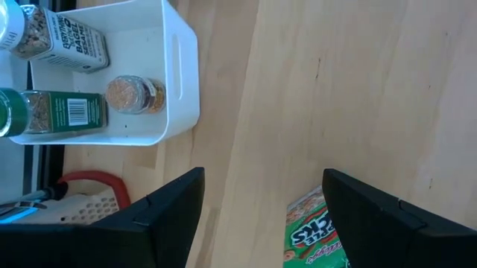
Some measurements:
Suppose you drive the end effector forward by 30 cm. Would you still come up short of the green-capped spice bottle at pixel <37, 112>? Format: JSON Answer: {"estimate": false}
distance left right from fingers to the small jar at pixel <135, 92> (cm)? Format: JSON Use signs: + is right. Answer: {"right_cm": -11.2}
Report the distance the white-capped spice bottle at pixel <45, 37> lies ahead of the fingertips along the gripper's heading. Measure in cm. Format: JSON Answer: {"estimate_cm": 14.5}
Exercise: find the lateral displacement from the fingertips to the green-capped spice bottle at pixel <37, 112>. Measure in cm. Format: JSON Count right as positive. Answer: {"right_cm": -20.2}
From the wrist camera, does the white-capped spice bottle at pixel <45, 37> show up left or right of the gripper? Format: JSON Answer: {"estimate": "left"}
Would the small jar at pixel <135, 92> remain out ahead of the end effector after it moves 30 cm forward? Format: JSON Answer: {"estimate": false}
